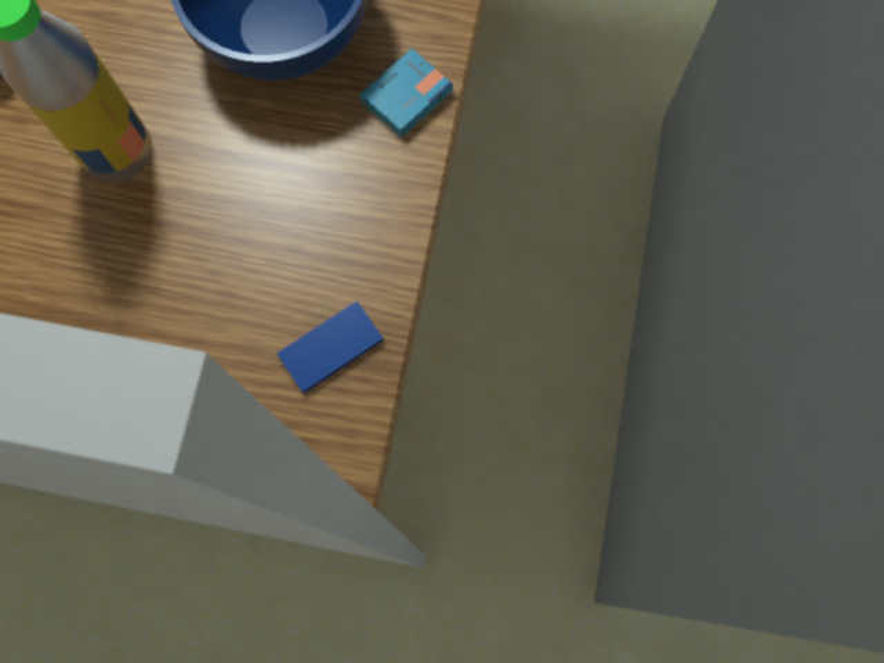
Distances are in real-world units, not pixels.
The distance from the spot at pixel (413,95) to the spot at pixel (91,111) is 21.6 cm.
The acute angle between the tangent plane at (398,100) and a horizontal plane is 0 deg.
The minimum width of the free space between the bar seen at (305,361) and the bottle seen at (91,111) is 17.2 cm.
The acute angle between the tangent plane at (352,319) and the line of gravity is 90 deg.
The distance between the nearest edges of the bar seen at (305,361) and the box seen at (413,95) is 12.7 cm.
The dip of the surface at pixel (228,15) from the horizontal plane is 39 deg.
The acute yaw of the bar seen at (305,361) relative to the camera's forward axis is 57 deg.
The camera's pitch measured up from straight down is 16 deg.
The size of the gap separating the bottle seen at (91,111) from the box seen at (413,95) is 15.3 cm.
